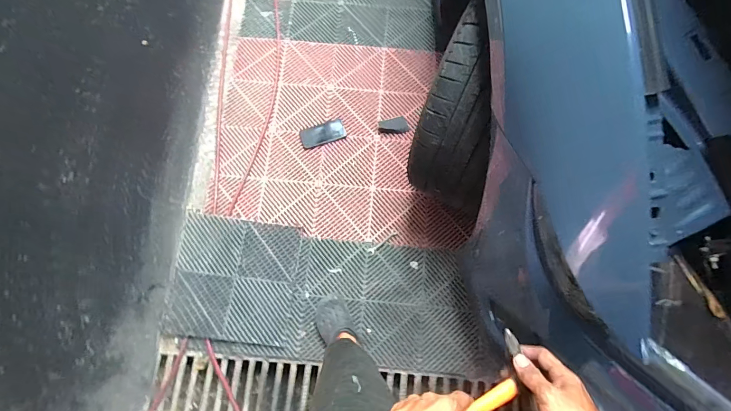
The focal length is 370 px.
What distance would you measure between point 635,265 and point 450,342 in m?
0.799

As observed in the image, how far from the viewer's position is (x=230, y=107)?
1471 millimetres

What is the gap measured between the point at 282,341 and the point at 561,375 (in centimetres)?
96.2

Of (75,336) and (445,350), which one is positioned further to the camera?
(445,350)

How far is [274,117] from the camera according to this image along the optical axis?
145.2 cm

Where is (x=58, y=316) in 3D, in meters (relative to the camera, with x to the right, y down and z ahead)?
(-0.691, 0.250, 0.830)

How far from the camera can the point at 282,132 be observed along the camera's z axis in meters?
1.429

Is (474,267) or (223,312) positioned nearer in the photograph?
(474,267)

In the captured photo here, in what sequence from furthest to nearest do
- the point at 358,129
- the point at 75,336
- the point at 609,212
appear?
the point at 358,129 > the point at 75,336 > the point at 609,212

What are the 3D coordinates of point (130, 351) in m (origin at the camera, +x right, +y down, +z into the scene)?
(-0.677, 0.422, 1.061)

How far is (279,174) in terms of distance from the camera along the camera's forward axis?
138.8cm

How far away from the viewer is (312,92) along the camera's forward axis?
1.485 meters

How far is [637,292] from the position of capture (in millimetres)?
513

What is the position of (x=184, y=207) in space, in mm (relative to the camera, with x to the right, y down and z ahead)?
(-654, 6, 1332)

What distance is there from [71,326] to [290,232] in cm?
64.3

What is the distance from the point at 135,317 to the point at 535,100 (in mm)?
1178

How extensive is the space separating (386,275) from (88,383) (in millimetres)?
866

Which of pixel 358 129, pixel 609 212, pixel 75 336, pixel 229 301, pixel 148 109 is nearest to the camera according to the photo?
pixel 609 212

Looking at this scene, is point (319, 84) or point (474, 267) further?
point (319, 84)

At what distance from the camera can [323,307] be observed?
1.214 metres

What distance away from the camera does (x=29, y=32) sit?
73.6 cm

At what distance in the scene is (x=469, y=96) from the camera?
0.798 metres

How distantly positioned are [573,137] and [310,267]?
93.5 centimetres
